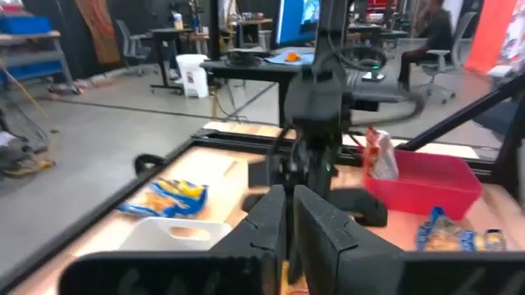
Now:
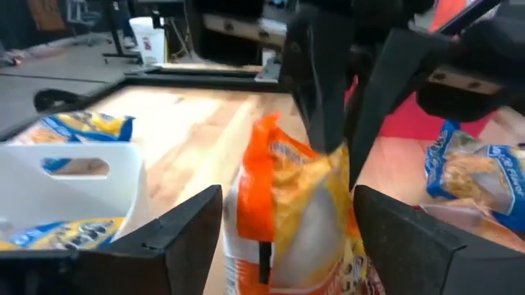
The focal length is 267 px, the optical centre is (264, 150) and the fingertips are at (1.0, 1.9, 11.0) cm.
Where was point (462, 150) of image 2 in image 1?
[444, 230]
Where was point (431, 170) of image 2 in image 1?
[418, 245]
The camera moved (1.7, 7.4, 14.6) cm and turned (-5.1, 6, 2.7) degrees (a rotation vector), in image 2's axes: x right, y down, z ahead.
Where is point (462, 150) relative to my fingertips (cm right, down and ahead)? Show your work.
In image 1: (444, 230)
Lens distortion: small
Without the rotation = (444, 230) rotated by (5.1, -6, -2.7) degrees = (405, 194)
Shift in x = 405 − 462 = -57 px
Pixels from centre = 405 − 264 = 141 px
Depth = (focal length × move right − pixels from centre × move ahead) ÷ shift = (267 × 1.7 − 141 × 14.6) ÷ (-57) = (453.9 − 2058.6) ÷ (-57) = -1604.7 ÷ (-57) = 28.2 cm
Right of the camera ≈ 21.2 cm
Down from the camera ≈ 0.0 cm
Offset = (right, down, depth) − fingertips = (21.2, 0.0, 28.2) − (1.0, 1.9, 11.0) = (20.2, -1.9, 17.2) cm
Is that point where the fingertips would close? no
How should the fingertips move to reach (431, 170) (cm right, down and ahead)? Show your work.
In image 1: (418, 245)
Lens distortion: small
Without the rotation = (418, 245) rotated by (5.1, -6, -2.7) degrees = (383, 209)
Shift in x = 383 − 431 = -48 px
Pixels from centre = 383 − 264 = 119 px
Depth = (focal length × move right − pixels from centre × move ahead) ÷ shift = (267 × 1.7 − 119 × 14.6) ÷ (-48) = (453.9 − 1737.4) ÷ (-48) = -1283.5 ÷ (-48) = 26.7 cm
Right of the camera ≈ 16.9 cm
Down from the camera ≈ 2.1 cm
Offset = (right, down, depth) − fingertips = (16.9, 2.1, 26.7) − (1.0, 1.9, 11.0) = (15.9, 0.2, 15.7) cm
Is that point where the fingertips would close? no
